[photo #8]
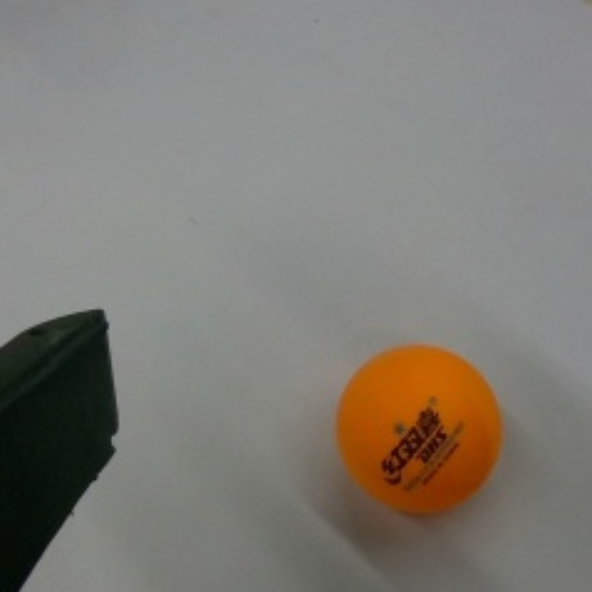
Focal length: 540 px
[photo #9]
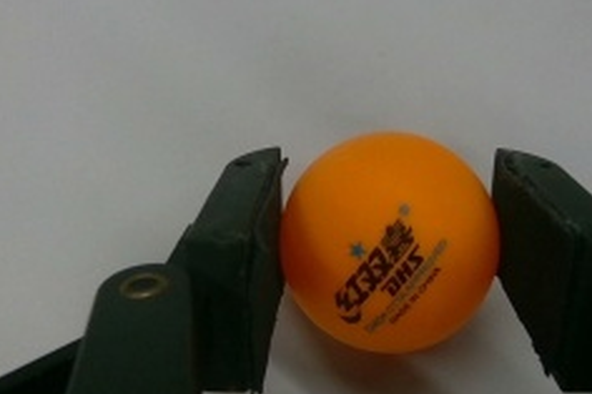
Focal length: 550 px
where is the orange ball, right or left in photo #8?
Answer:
right
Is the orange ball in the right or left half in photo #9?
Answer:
right
